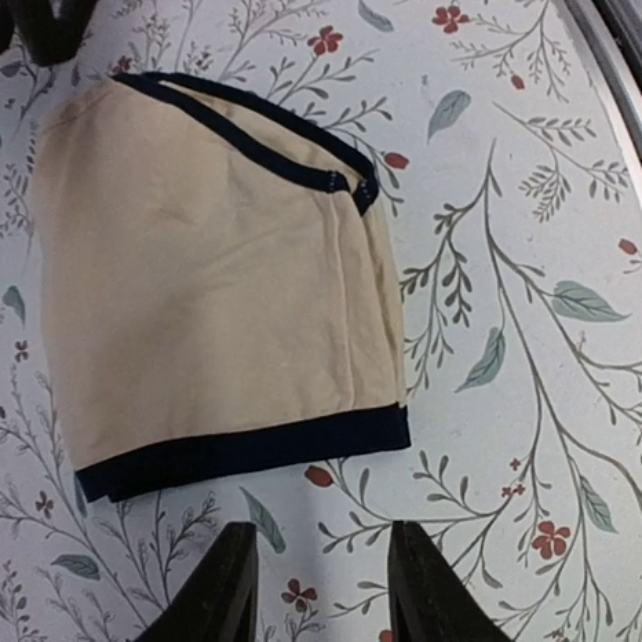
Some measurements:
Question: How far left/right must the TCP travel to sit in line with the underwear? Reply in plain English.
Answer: The side-to-side move that centers the gripper on the underwear is 1.7 in left.

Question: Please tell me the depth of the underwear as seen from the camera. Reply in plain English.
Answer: From the lens, the underwear is about 7.7 in away.

